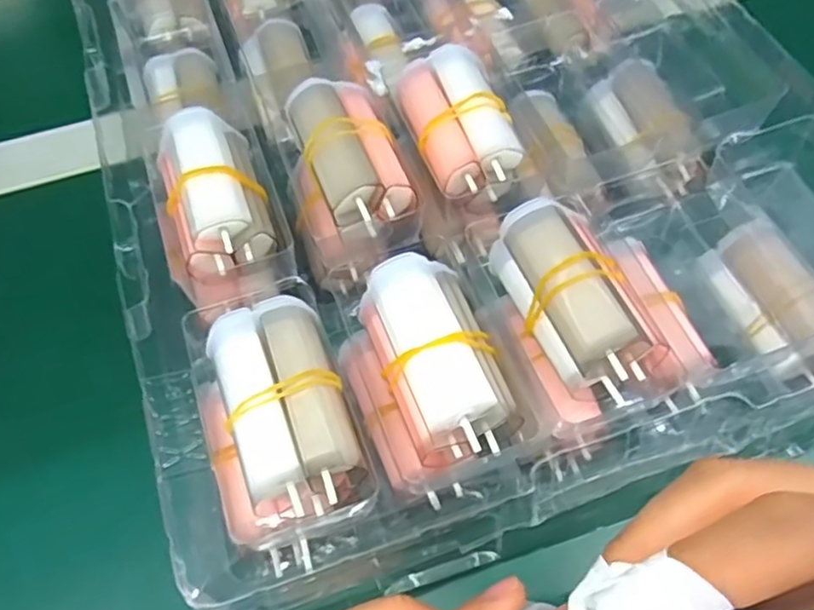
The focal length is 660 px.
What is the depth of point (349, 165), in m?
0.251
